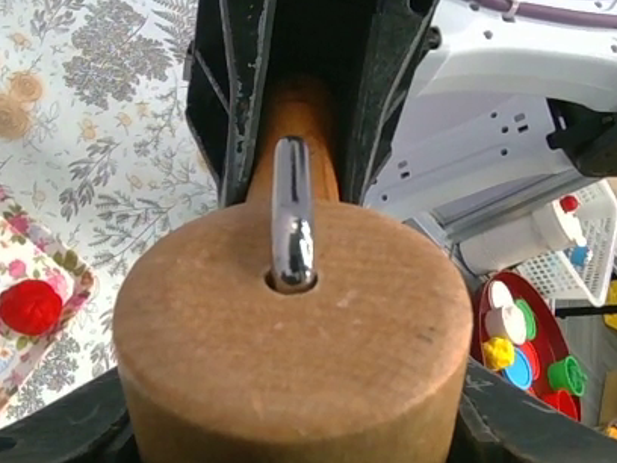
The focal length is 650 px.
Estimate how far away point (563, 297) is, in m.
1.097
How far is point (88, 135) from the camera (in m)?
0.618
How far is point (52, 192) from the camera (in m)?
0.569
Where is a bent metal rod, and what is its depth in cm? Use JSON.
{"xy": [291, 211], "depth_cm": 7.7}
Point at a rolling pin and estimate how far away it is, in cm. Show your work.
Location: (286, 371)
Edges: (115, 348), (468, 348)
Span in the image = 468 - 115 = 353 px
Physical span ~ 3.6 cm
Depth = focal length * physical span / span in the image = 650 * 3.6 / 353 = 6.6 cm
